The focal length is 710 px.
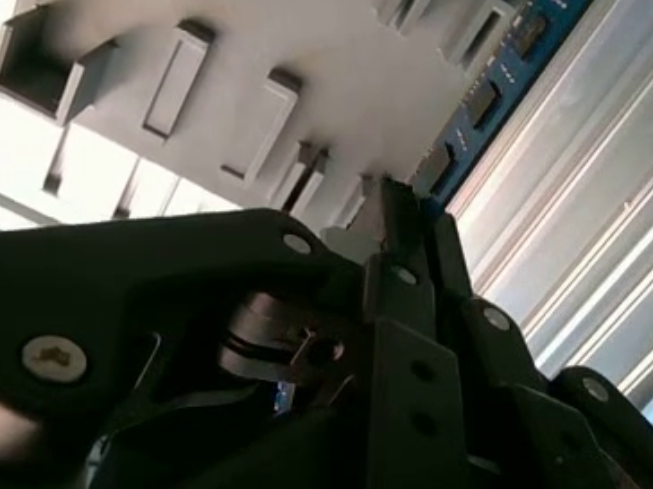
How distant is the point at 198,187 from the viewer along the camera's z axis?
38.8 centimetres

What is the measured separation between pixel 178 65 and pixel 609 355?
0.295 meters

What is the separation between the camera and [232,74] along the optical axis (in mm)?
349

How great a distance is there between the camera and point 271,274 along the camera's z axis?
0.110m

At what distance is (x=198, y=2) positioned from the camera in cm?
33.5

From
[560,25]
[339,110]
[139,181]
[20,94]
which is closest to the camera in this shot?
[560,25]

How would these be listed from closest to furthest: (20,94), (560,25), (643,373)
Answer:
(560,25)
(20,94)
(643,373)

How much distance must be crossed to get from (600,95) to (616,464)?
0.279 m

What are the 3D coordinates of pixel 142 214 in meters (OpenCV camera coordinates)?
(-0.102, -0.017, 0.400)

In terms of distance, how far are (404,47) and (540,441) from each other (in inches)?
10.80

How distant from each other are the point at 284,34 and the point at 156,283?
26.5cm

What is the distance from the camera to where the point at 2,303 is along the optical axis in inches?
3.16

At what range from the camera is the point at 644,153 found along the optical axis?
36.1 centimetres

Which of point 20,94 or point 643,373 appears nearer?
point 20,94

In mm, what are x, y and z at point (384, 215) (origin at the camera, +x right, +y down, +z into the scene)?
(12, -6, 150)

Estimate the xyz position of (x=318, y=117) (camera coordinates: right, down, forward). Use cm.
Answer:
(-0.4, -6.3, 35.7)

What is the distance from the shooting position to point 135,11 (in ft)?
1.110

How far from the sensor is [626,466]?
0.107 meters

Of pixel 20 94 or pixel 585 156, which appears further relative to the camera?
pixel 585 156

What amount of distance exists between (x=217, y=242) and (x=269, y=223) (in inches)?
0.55

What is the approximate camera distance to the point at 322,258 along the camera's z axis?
0.120 m

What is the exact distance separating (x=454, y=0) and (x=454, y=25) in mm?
11

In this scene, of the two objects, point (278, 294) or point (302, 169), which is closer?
point (278, 294)
